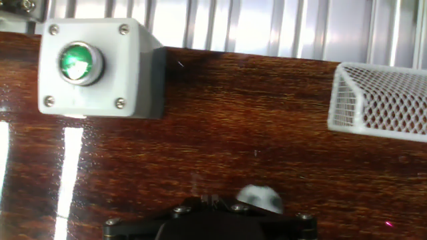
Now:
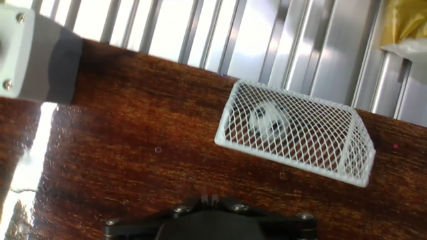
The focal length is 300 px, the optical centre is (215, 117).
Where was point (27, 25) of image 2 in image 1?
[132, 36]
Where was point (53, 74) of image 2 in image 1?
[151, 87]
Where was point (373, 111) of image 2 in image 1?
out of view
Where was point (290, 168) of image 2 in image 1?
[411, 149]
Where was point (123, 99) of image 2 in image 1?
[215, 104]
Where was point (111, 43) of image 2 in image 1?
[193, 48]
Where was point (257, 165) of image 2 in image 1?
[373, 153]
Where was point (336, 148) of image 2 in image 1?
out of view
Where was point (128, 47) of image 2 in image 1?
[212, 49]
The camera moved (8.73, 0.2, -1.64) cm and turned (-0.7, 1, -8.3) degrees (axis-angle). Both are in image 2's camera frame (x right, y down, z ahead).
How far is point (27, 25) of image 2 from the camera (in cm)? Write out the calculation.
Match in image 1: (132, 36)
Lens distortion: small
With the camera's turn undone = (132, 36) rotated by (0.7, -1, 8.3) degrees = (139, 20)
Disparity in x = 139 − 27 = 112 px
Pixels from centre = 139 − 215 = -76 px
Depth = (focal length × move right − pixels from centre × move ahead) / disparity = (300 × 8.73 − (-76) × (-1.64)) / 112 = (2619 − 124.64) / 112 = 2494.36 / 112 = 22.3 cm
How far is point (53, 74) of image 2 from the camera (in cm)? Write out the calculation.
Match in image 1: (151, 87)
Lens distortion: small
With the camera's turn undone = (151, 87) rotated by (0.7, -1, 8.3) degrees = (151, 74)
Disparity in x = 151 − 53 = 98 px
Pixels from centre = 151 − 215 = -64 px
Depth = (focal length × move right − pixels from centre × move ahead) / disparity = (300 × 8.73 − (-64) × (-1.64)) / 98 = (2619 − 104.96) / 98 = 2514.04 / 98 = 25.7 cm
